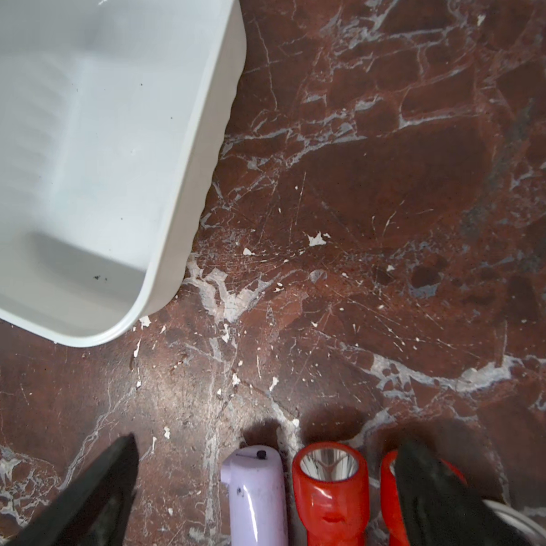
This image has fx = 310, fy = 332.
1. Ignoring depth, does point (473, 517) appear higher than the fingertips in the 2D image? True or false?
False.
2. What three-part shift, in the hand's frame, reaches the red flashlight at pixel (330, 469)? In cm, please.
That's 4.1 centimetres to the right, 10.1 centimetres down and 6.0 centimetres forward.
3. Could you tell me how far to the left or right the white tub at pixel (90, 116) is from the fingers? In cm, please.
14.1 centimetres to the left.
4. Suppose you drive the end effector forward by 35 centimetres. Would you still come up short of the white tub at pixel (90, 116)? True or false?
false
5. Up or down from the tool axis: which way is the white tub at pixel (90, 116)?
For pointing at the white tub at pixel (90, 116), the required vertical shift in the gripper frame is up.
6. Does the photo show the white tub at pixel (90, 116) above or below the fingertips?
In the photo, the white tub at pixel (90, 116) is above the fingertips.
